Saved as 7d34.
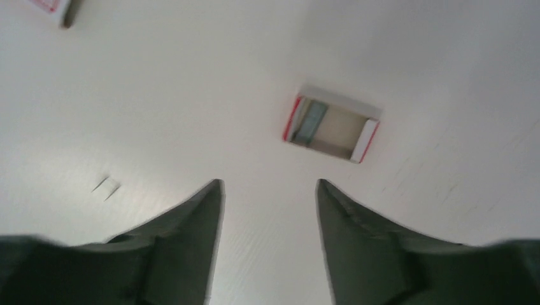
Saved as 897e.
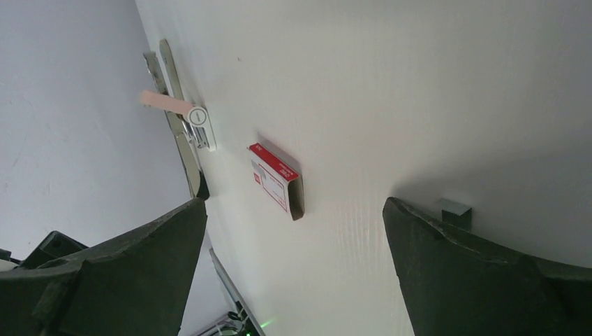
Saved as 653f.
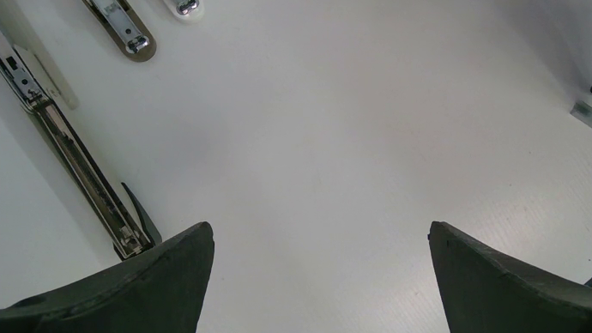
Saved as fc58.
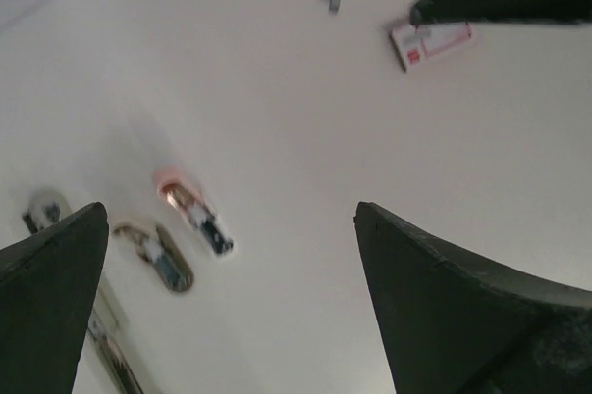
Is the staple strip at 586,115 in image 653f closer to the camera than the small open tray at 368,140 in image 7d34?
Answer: Nope
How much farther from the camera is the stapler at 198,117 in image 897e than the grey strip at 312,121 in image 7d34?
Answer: 16.7 centimeters
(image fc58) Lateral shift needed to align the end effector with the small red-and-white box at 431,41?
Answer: 17.6 centimeters to the right
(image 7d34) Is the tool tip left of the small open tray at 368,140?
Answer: Yep
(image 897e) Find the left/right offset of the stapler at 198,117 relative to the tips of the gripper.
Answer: 12.5 centimeters to the left
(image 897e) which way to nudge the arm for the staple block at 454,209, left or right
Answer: Right
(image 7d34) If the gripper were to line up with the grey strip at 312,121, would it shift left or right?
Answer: Right
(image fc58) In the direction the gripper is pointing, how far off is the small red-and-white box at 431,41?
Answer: 23.9 centimeters
